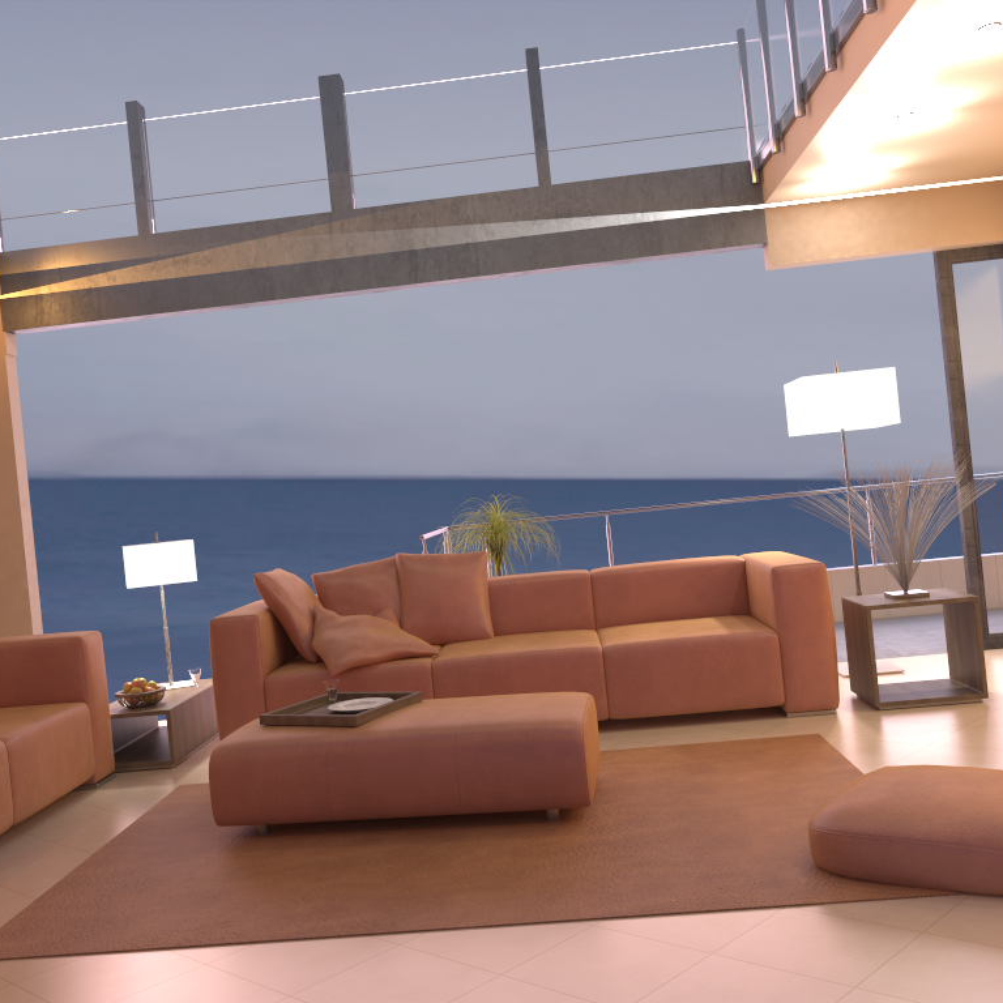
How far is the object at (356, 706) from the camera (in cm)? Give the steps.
Edge pixels: (327, 709), (394, 701)
True size ~ 24.5 cm
Size in the image = sqrt((394 - 327)**2 + (709 - 701)**2) = 67 px
Focal length ~ 1160 px
Distance = focal length * true size / size in the image = 1160 * 24.5 / 67 = 424.2 cm
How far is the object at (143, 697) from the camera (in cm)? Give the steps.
Edge pixels: (116, 698), (165, 691)
True size ~ 23.2 cm
Size in the image = sqrt((165 - 116)**2 + (698 - 691)**2) = 49 px
Distance = focal length * true size / size in the image = 1160 * 23.2 / 49 = 549.2 cm
